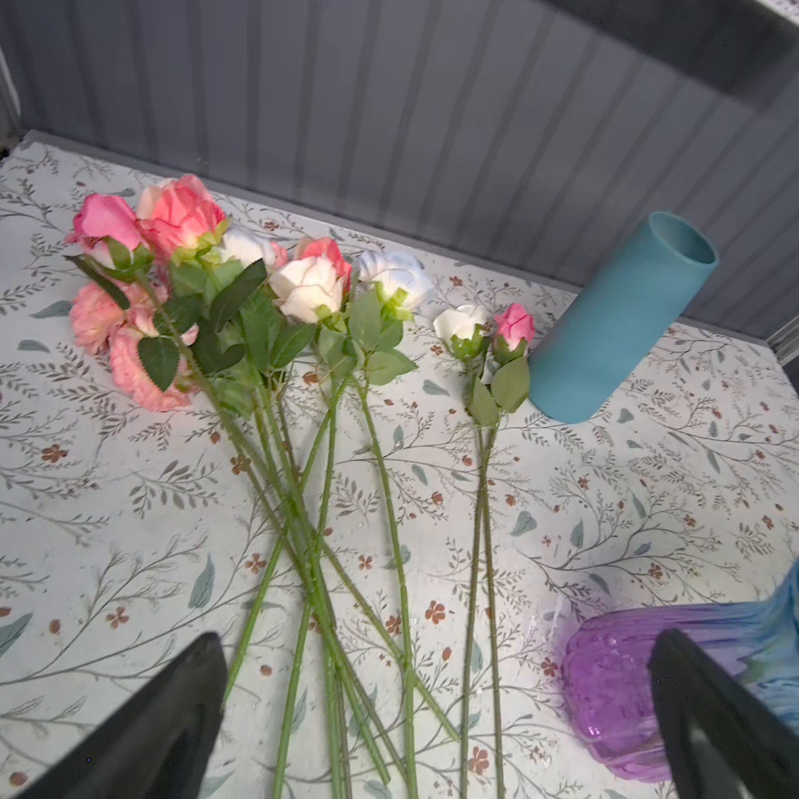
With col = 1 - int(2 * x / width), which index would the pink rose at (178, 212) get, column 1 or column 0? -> column 1
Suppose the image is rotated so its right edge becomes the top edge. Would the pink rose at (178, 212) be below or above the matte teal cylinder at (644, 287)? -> below
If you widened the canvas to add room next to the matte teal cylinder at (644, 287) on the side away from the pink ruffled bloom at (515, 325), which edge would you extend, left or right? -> right
